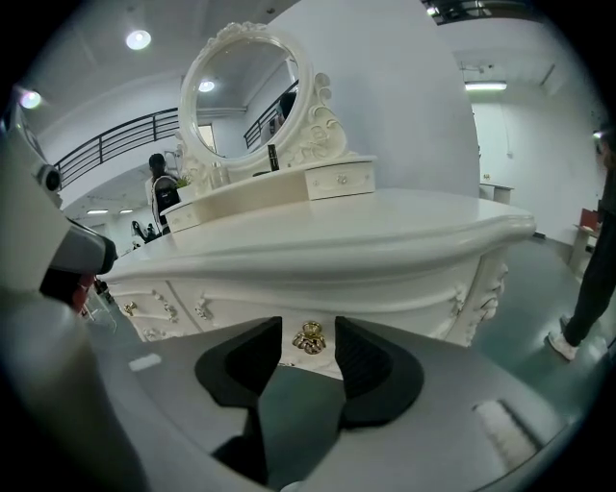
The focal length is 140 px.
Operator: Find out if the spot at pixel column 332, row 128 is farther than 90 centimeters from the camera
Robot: No.
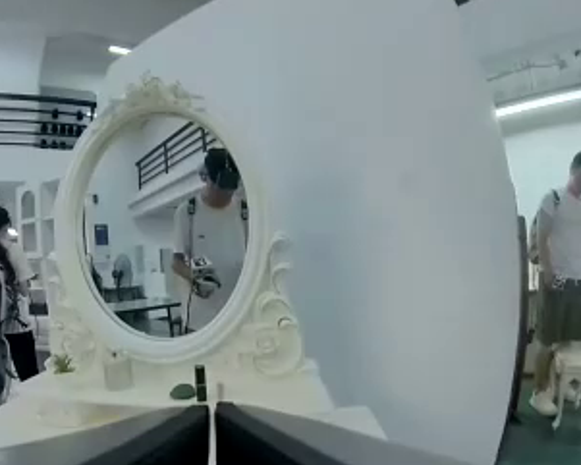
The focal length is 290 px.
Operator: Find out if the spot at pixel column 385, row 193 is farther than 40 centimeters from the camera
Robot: Yes.
